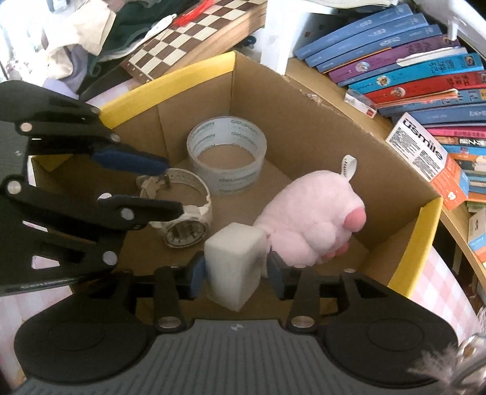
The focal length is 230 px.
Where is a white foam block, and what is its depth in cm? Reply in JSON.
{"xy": [235, 254], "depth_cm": 12.6}
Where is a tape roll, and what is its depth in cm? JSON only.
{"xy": [221, 131], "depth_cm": 25.9}
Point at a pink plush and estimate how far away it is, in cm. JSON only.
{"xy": [309, 222], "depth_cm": 16.5}
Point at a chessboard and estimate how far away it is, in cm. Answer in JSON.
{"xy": [230, 21], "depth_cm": 27.0}
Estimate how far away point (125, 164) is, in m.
0.13
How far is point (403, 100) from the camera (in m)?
0.24
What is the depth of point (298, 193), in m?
0.18
